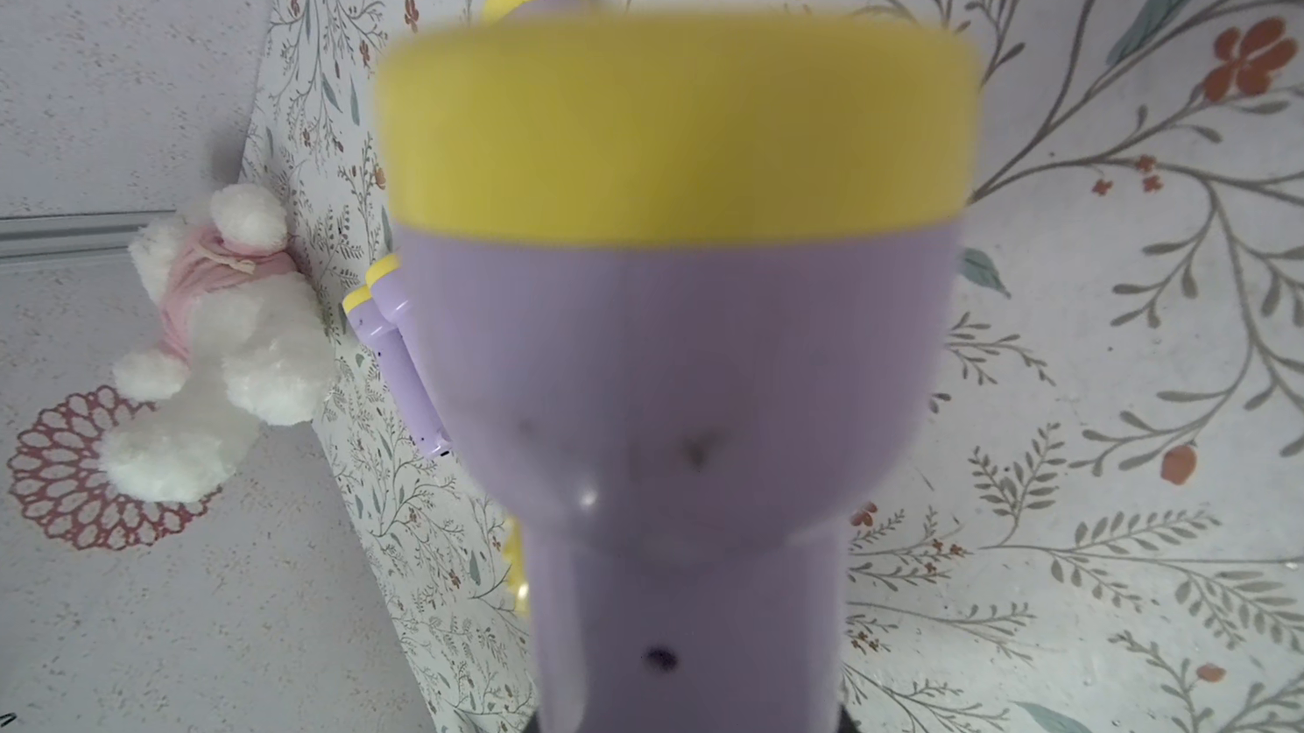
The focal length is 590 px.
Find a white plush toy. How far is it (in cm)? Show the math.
Position in the image: (238, 368)
Opposite edges: (206, 494), (249, 185)
Size in pixels = sqrt((249 - 206)^2 + (494 - 185)^2) = 312 px
Real size ≈ 24.8 cm
Depth = focal length * real size / size in pixels = 590 * 24.8 / 312 = 46.9 cm
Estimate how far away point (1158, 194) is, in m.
0.153
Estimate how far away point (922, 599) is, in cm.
22.9
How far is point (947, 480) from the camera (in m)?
0.210
